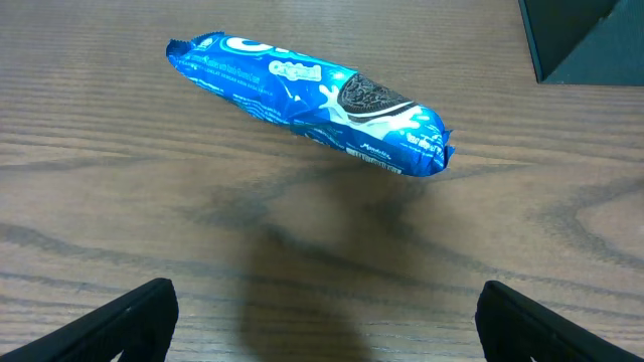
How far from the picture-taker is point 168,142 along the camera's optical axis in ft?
0.734

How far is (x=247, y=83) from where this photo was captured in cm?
19.7

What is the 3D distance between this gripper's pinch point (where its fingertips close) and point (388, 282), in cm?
10.5

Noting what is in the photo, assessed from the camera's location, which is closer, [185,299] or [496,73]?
[185,299]

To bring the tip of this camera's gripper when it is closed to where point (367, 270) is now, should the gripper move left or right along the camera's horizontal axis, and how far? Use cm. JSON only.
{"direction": "right", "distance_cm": 2.6}

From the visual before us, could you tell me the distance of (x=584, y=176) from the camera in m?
0.212

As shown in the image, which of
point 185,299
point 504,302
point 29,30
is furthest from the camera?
point 29,30

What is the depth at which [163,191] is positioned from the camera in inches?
8.32

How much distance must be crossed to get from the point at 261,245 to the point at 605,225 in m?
0.212

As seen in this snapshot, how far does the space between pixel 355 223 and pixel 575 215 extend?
0.138m

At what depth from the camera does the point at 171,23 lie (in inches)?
10.33

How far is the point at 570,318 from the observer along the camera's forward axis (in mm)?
182

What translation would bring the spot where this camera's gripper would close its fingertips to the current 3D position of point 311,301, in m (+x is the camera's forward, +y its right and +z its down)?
(0.092, -0.007, 0.035)

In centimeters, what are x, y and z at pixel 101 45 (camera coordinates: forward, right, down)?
(25.5, -17.6, -10.7)

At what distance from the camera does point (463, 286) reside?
7.42 inches

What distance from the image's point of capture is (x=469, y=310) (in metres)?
0.184

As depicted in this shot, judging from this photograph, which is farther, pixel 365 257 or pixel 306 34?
pixel 306 34

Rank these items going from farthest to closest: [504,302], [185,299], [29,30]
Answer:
1. [29,30]
2. [185,299]
3. [504,302]

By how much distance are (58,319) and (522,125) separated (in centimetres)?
31.5

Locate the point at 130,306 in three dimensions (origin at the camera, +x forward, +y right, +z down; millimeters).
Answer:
(75, -45, 29)

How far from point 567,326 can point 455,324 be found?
0.420 feet

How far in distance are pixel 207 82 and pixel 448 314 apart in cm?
19.9

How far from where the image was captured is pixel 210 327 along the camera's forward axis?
0.183m

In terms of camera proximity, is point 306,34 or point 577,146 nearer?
point 577,146

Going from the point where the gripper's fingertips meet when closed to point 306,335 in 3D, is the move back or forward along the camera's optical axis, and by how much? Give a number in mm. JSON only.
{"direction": "forward", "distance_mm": 85}

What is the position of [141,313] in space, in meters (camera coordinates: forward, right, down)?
(0.079, -0.045, 0.032)

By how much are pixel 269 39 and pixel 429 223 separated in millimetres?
183
